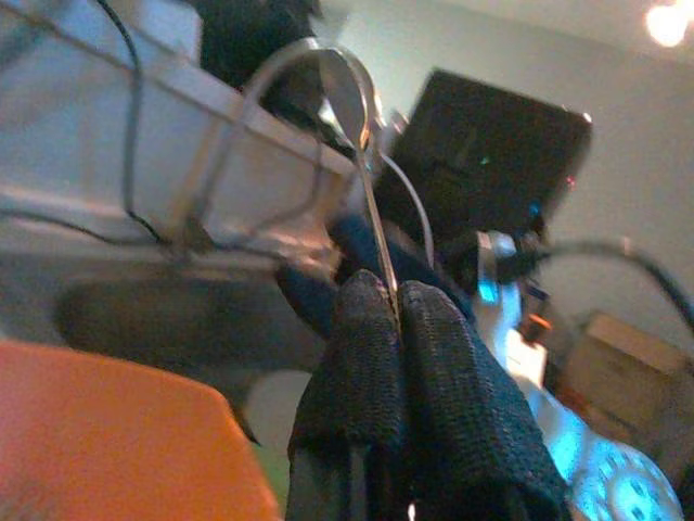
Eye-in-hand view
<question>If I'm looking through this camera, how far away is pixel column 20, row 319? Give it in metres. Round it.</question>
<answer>around 0.33 m</answer>
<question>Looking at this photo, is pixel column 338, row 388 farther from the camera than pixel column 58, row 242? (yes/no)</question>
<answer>no</answer>
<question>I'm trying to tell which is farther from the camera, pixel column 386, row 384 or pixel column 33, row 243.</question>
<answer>pixel column 33, row 243</answer>
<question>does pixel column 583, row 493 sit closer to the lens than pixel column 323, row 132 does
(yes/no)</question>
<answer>yes</answer>
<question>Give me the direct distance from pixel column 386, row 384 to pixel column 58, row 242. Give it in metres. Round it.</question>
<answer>around 0.51 m</answer>
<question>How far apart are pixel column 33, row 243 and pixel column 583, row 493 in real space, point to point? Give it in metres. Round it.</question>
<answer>around 0.50 m</answer>
